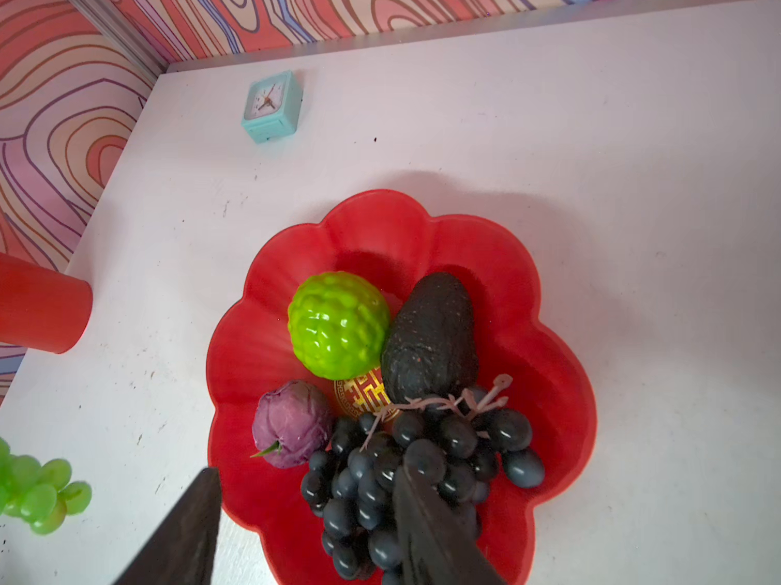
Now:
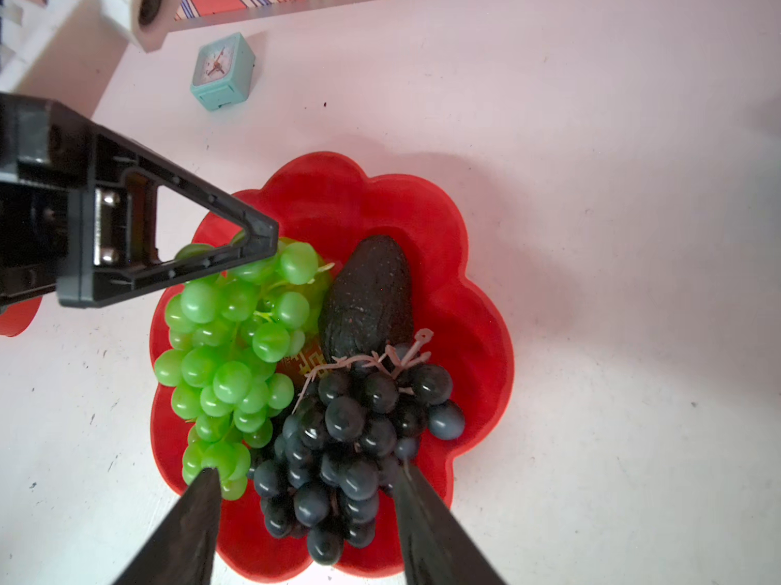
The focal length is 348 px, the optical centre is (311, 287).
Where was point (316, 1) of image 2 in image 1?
[362, 40]
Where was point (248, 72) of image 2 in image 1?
[297, 106]
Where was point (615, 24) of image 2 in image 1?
[678, 69]
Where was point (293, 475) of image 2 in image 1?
[363, 515]
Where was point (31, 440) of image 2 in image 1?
[78, 457]
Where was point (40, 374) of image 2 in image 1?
[88, 392]
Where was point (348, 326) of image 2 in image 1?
[417, 365]
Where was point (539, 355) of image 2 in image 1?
[611, 400]
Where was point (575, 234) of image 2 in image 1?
[646, 277]
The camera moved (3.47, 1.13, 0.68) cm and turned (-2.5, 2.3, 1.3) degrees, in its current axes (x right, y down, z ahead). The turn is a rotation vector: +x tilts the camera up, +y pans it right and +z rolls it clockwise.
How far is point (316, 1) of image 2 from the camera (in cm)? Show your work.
In image 1: (362, 40)
Lens distortion: small, but non-square pixels can throw off triangulation
Depth by eye ≈ 39.7 cm
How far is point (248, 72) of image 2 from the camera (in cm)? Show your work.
In image 1: (297, 106)
Lens distortion: small, but non-square pixels can throw off triangulation
Depth by eye ≈ 39.8 cm
